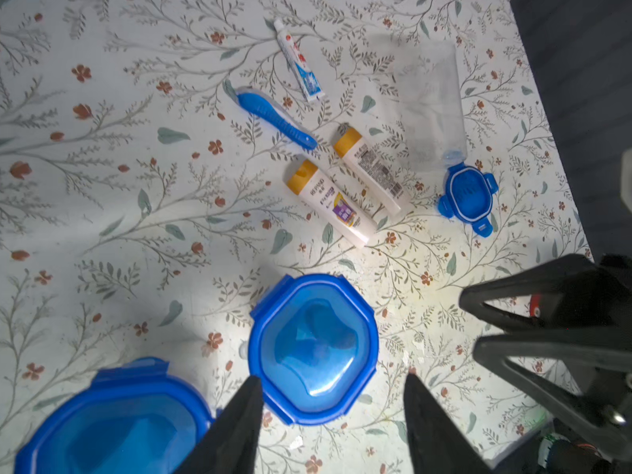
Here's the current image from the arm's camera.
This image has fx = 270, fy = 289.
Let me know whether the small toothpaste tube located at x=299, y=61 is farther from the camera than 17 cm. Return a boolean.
True
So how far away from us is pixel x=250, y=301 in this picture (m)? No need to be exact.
0.30 m.
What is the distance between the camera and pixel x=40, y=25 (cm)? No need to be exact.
28 cm.
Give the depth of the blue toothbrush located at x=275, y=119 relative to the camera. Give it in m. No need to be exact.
0.32 m.
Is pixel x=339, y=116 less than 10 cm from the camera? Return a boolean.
False
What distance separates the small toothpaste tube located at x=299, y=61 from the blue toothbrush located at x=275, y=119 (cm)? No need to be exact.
8 cm.
